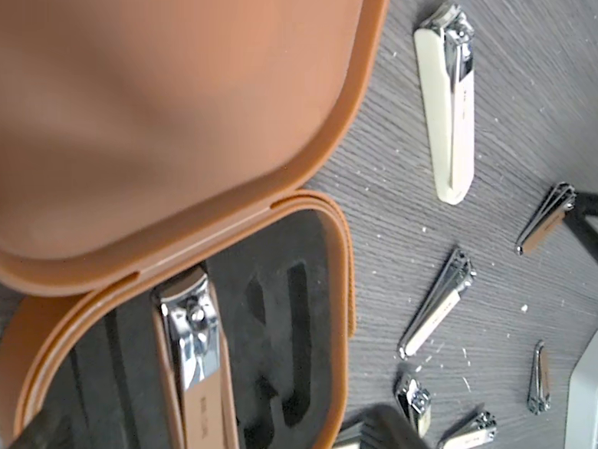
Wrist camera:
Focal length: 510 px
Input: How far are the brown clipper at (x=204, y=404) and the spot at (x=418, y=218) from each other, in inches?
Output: Roughly 5.4 inches
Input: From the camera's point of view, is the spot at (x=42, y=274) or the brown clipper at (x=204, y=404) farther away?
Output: The brown clipper at (x=204, y=404)
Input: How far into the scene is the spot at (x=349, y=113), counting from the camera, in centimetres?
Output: Roughly 14.2 centimetres
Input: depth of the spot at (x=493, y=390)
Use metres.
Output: Roughly 0.390 metres
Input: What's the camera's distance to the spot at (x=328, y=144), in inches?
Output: Roughly 5.7 inches
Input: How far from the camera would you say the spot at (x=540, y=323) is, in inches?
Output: Roughly 16.7 inches
